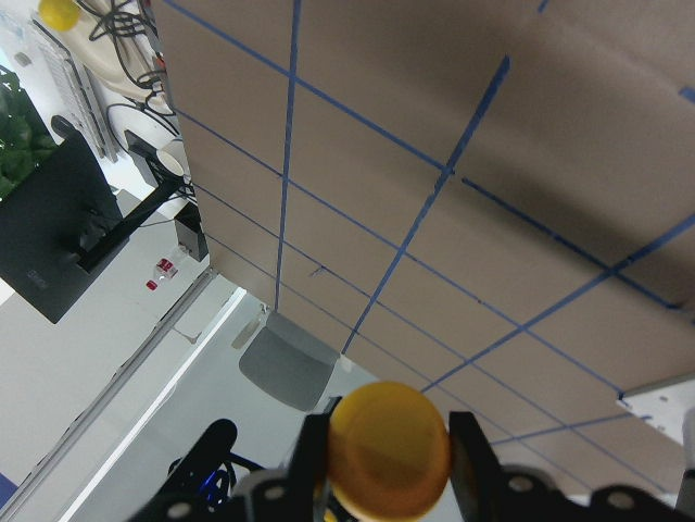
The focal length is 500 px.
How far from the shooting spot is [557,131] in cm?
50.8

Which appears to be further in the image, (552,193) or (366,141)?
(366,141)

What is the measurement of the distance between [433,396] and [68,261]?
3.252ft

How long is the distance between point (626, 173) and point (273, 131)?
1.637 ft

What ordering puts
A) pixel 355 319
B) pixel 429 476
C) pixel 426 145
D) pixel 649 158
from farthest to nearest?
1. pixel 355 319
2. pixel 426 145
3. pixel 649 158
4. pixel 429 476

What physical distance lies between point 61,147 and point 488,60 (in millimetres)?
892

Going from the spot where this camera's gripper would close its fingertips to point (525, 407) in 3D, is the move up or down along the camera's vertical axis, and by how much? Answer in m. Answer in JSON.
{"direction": "down", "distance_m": 0.263}

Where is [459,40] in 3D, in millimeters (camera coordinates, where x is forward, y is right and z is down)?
(489, 103, -211)

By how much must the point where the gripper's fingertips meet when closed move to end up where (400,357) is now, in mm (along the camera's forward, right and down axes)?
(1100, 105, 189)

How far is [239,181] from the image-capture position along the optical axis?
97.7 cm

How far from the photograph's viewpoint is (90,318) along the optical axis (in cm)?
238.4

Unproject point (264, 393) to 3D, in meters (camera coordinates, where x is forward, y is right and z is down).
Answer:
(2.343, -0.417, 0.631)

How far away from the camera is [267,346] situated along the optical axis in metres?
2.279

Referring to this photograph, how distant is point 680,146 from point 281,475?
1.576 feet

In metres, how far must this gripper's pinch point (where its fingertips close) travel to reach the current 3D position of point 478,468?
0.042

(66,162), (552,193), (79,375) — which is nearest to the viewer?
(552,193)

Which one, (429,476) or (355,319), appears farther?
(355,319)

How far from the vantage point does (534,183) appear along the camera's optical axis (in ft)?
1.896

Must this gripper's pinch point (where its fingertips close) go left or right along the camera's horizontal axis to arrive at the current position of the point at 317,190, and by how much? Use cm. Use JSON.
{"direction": "left", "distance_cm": 7.2}

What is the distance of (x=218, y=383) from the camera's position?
2.343 meters

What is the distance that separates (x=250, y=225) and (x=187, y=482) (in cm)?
82.5

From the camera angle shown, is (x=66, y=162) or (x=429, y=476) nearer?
(x=429, y=476)

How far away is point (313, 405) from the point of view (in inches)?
85.81

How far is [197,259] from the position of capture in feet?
5.084

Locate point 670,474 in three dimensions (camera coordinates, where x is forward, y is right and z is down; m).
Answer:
(0.961, 0.611, 0.418)

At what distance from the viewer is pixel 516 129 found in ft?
1.754

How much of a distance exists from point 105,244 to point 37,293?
187 millimetres
